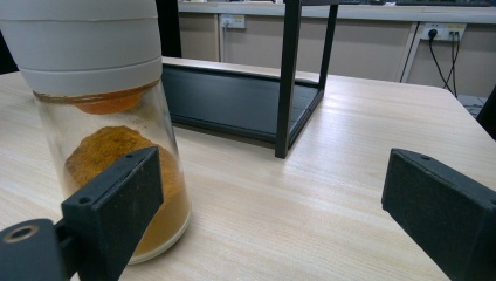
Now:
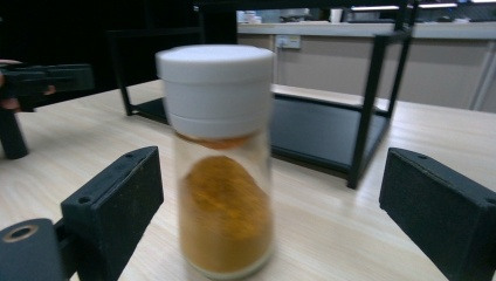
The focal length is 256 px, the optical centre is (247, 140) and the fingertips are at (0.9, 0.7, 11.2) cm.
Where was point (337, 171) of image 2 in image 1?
[265, 142]
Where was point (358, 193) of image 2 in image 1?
[286, 162]
